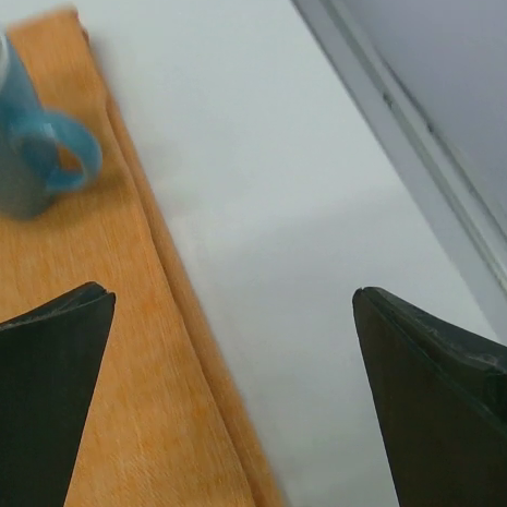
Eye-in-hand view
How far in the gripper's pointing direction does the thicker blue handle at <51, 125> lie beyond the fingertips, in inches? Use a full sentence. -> For the fingertips to be even with the thicker blue handle at <51, 125>, the arm must advance 3.3 inches.
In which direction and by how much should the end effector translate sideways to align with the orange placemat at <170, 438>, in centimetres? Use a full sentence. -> With respect to the gripper tips, the lateral displacement of the orange placemat at <170, 438> is 3.1 centimetres left.
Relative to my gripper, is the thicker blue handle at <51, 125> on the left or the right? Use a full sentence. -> Aligning the TCP with the thicker blue handle at <51, 125> requires a shift to the left.
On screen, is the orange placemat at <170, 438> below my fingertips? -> Yes.
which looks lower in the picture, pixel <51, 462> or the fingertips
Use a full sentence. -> In the picture, pixel <51, 462> appears lower than the fingertips.
